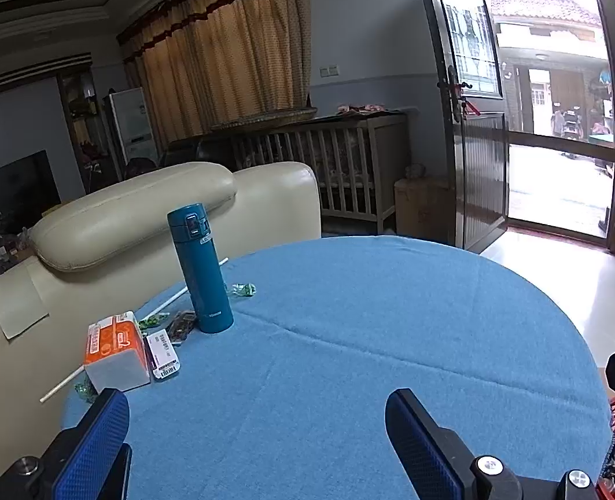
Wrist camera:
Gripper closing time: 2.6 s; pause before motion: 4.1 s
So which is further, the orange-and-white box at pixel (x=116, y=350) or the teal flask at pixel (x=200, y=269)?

The teal flask is deeper.

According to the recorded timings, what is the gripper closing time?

2.6 s

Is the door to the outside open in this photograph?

Yes, the door is open.

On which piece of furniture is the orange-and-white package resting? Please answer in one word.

Table

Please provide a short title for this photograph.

Blue-Covered Table in a Living Room

